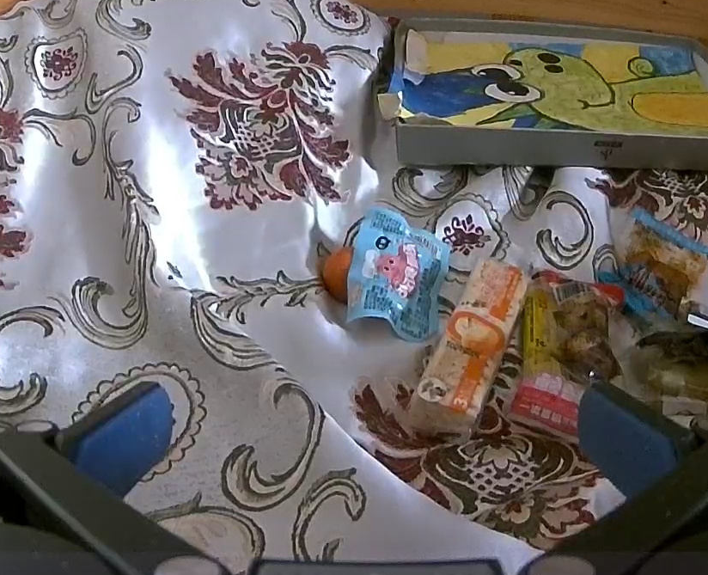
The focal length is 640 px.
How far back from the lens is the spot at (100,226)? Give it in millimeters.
Around 380 millimeters.
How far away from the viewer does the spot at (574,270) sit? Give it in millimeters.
Around 419 millimeters.
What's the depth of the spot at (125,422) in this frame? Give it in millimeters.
Around 117 millimeters.
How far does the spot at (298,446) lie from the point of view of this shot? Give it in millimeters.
Around 267 millimeters.
